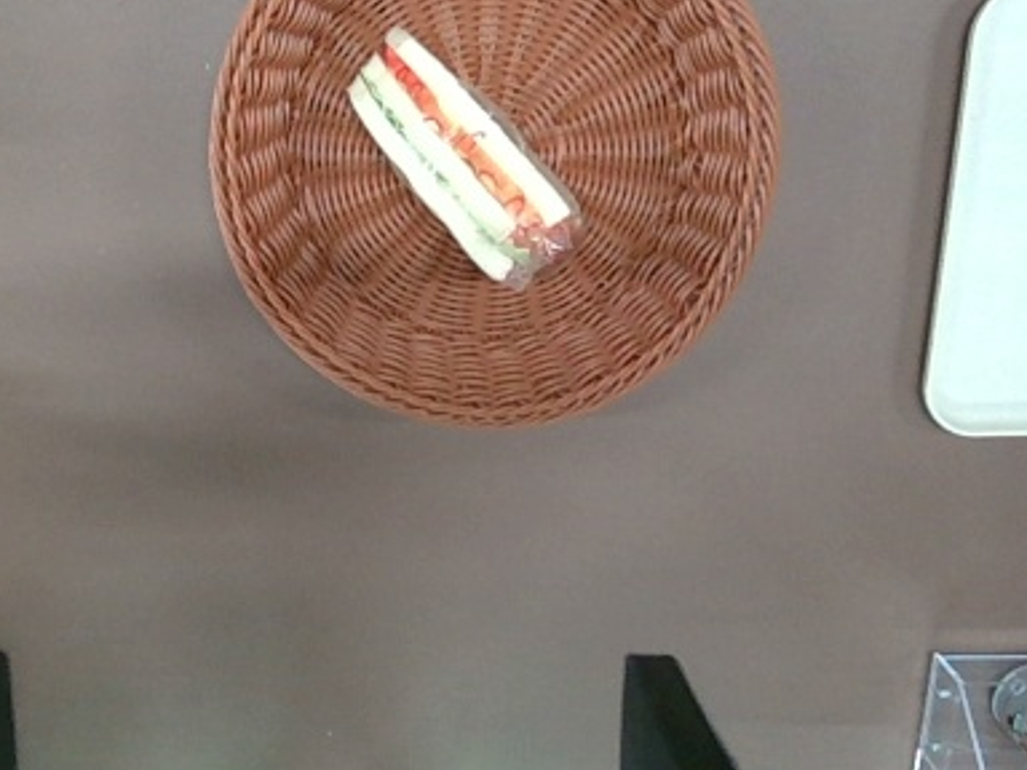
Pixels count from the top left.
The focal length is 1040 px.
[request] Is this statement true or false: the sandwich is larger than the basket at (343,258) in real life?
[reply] False.
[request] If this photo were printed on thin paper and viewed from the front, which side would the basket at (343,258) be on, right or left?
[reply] Left.
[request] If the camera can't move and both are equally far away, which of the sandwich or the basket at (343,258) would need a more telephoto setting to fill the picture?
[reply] The sandwich.
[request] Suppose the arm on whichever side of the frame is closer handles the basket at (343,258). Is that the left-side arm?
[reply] Yes.
